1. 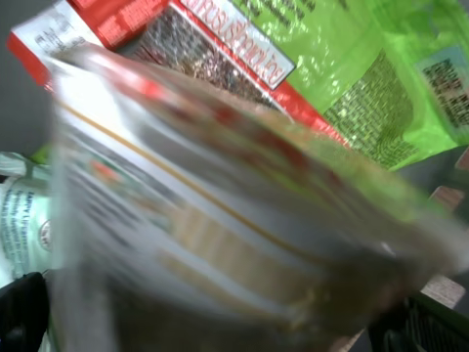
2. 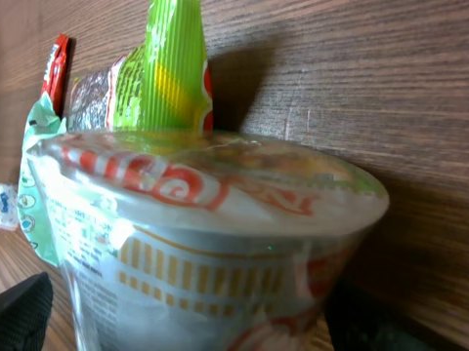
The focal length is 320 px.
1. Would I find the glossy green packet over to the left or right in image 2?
Left.
